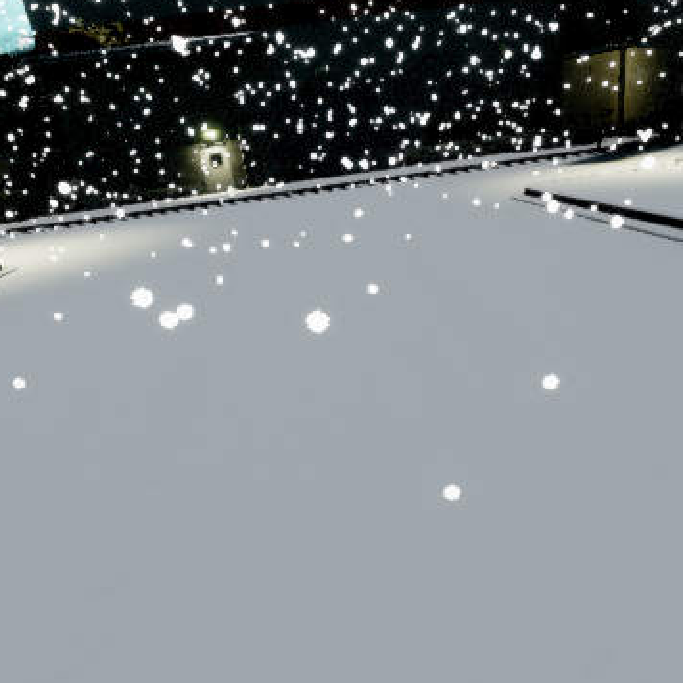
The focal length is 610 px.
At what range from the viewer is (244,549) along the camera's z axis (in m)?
3.94

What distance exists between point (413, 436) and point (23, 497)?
3255 mm

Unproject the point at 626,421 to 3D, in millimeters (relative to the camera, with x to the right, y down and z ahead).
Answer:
(2318, 658, 4813)

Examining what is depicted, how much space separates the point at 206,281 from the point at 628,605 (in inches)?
443

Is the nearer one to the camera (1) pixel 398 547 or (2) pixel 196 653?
(2) pixel 196 653

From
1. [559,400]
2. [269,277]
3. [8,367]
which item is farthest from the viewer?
[269,277]

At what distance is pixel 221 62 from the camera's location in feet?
114

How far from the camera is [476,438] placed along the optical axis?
4.91 meters

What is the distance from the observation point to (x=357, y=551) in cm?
373

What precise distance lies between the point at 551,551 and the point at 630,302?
532 centimetres

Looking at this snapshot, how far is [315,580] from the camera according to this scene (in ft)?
11.6

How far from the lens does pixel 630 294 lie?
319 inches

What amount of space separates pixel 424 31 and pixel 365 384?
3361 centimetres

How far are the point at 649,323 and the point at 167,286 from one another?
932 cm

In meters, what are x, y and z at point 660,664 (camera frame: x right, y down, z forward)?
(1.47, 1.49, 2.58)

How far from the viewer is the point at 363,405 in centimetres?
587

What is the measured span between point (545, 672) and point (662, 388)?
3460 mm

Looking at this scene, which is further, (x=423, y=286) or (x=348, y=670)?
(x=423, y=286)

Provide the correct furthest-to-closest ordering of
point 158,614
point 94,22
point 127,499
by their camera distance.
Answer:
1. point 94,22
2. point 127,499
3. point 158,614

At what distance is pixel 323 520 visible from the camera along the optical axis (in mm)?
4088

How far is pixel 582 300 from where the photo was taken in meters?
8.17

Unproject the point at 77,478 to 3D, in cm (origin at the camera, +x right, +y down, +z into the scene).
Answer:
(-223, 119, 525)
